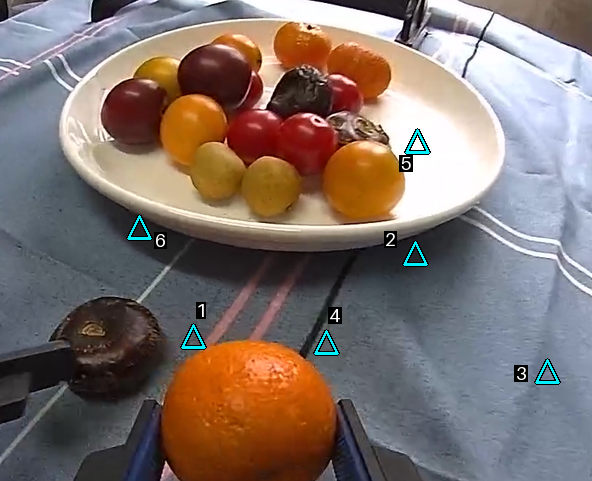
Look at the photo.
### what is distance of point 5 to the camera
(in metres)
around 0.279m

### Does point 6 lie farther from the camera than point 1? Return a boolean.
true

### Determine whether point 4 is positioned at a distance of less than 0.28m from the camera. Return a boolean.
true

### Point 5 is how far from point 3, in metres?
around 0.157m

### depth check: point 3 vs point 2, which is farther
point 2

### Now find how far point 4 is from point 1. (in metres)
around 0.052m

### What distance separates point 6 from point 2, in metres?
around 0.134m

